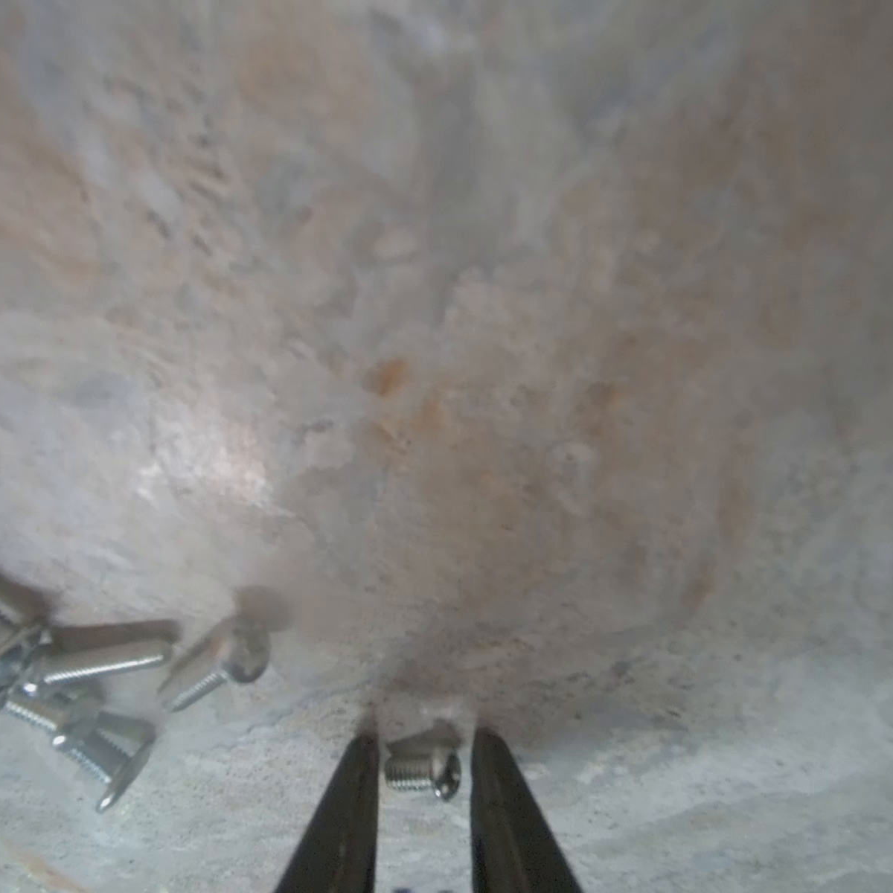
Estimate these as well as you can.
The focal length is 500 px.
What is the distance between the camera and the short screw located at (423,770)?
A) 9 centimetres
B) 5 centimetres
A)
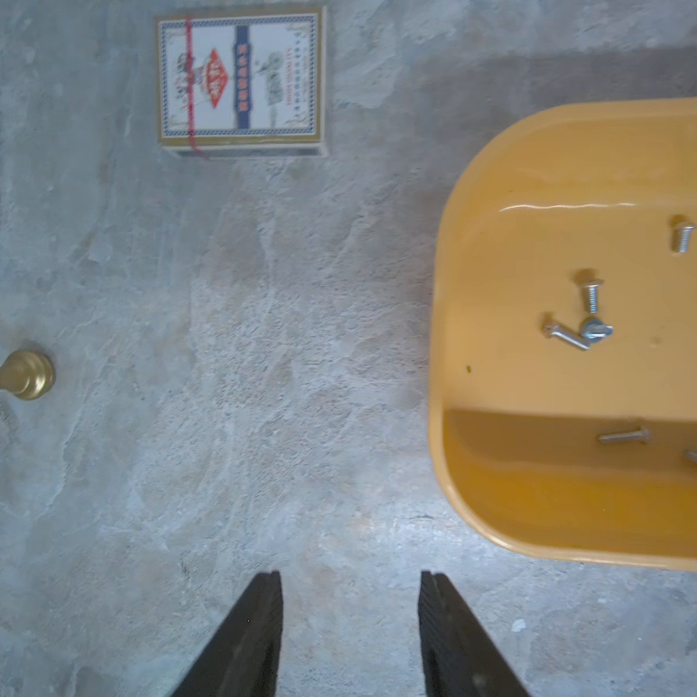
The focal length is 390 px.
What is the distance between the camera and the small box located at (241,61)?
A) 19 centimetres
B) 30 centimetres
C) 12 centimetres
A)
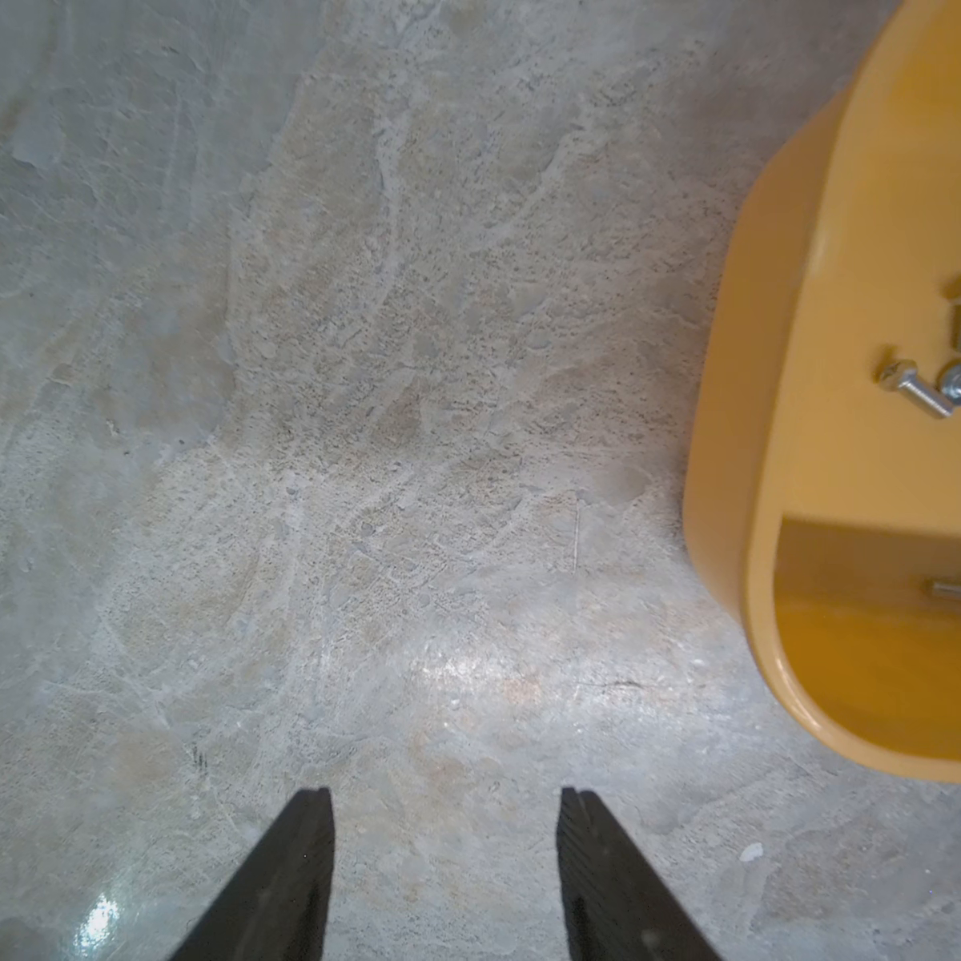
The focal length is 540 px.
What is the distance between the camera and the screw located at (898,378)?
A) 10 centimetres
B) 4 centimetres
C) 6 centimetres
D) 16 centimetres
D)
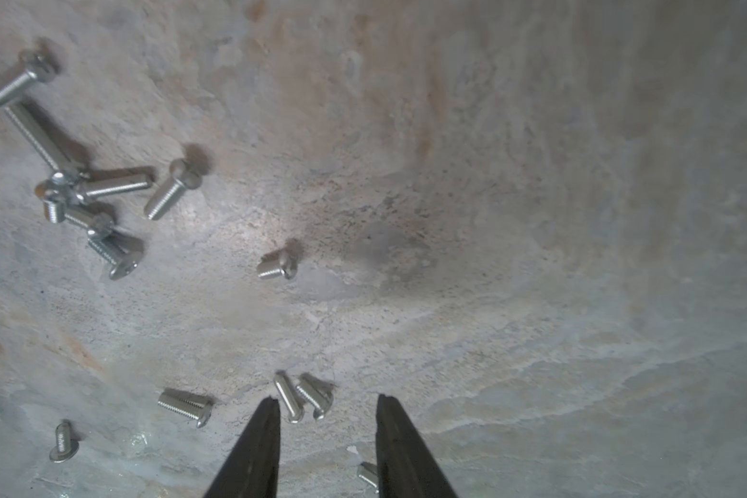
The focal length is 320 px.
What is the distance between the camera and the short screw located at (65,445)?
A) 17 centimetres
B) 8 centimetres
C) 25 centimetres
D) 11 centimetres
A)
